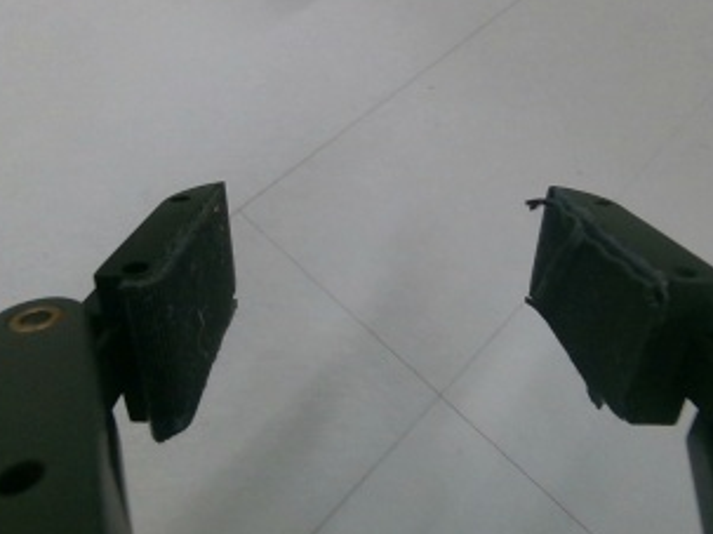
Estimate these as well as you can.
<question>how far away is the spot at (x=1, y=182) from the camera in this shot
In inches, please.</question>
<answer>The distance from the camera to the spot at (x=1, y=182) is 7.3 inches.</answer>
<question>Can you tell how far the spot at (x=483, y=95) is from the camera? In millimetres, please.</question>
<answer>The spot at (x=483, y=95) has a depth from the camera of 206 millimetres.</answer>
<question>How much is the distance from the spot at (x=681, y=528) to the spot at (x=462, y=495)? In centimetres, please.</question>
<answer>The distance separating the spot at (x=681, y=528) and the spot at (x=462, y=495) is roughly 5.7 centimetres.</answer>
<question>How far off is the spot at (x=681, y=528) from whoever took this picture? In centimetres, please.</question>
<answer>The spot at (x=681, y=528) is at a depth of 13.3 centimetres.</answer>
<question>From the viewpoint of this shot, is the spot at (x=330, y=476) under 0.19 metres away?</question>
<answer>Yes.</answer>
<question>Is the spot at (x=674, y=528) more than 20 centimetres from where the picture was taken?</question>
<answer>No.</answer>
